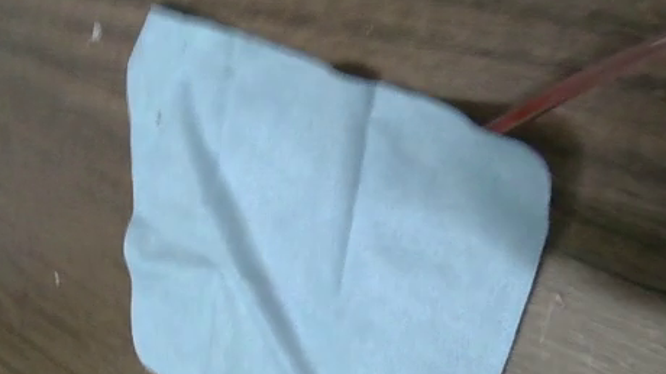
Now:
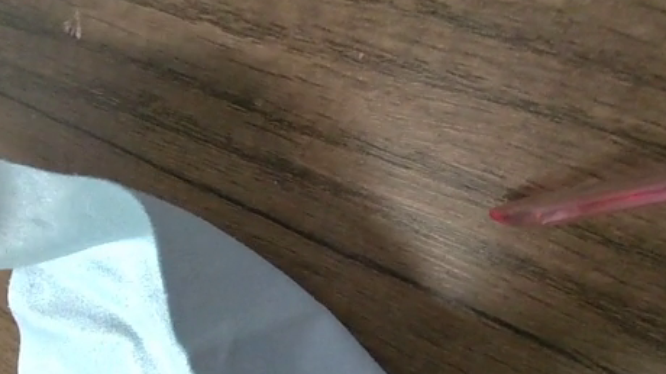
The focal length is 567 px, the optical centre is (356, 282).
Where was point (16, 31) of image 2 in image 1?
[132, 46]
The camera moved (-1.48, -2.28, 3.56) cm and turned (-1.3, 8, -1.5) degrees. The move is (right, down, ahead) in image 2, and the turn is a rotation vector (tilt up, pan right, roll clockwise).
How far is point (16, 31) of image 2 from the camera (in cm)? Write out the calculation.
Same point in image 1: (132, 46)
Lens distortion: small
Corrected for the turn = (132, 46) rotated by (1.3, -8, 1.5) degrees = (39, 6)
Disparity in y = 6 − 31 = -25 px
Pixels from centre = 6 − 282 = -276 px
Depth = (focal length × move down − pixels from centre × move ahead) ÷ disparity = (567 × (-2.28) − (-276) × 3.56) ÷ (-25) = (-1292.76 − (-982.56)) ÷ (-25) = -310.2 ÷ (-25) = 12.4 cm
